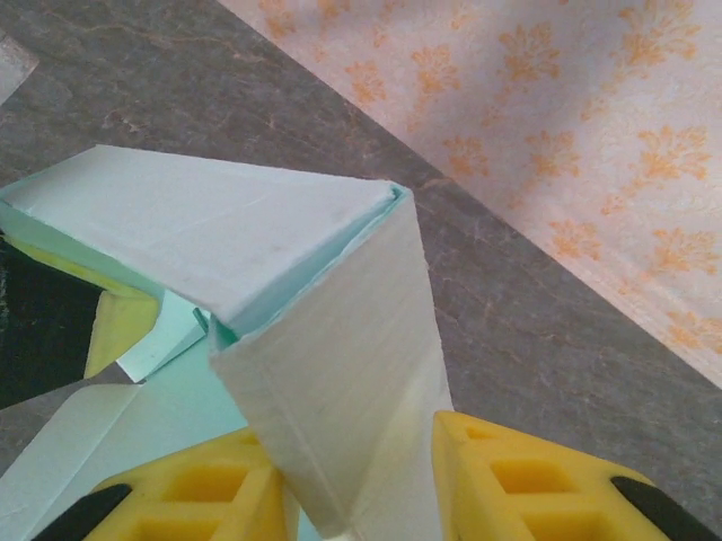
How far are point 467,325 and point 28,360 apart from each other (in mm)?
340

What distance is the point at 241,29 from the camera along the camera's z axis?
0.553 m

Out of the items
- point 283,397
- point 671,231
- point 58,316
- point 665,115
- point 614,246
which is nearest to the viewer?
point 283,397

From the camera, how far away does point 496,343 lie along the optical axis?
16.16 inches

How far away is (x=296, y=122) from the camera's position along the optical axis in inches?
19.44

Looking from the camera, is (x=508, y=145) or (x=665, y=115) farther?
(x=508, y=145)

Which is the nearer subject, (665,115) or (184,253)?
(184,253)

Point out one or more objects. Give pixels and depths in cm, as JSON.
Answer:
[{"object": "raised folded wall", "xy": [339, 338], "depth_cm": 7.7}]

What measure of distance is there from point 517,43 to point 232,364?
1.320 feet

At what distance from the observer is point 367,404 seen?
86mm

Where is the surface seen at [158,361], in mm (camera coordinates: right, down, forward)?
(-108, 49, 228)

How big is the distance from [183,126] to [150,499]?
45.8 cm

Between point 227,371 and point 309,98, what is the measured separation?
506mm

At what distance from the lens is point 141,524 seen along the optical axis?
2.25 inches

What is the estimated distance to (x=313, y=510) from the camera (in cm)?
8.0

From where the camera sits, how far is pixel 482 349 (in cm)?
40.3

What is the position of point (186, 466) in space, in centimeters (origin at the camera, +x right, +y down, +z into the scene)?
(-2.9, 3.2, 7.0)

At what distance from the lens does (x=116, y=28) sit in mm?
502
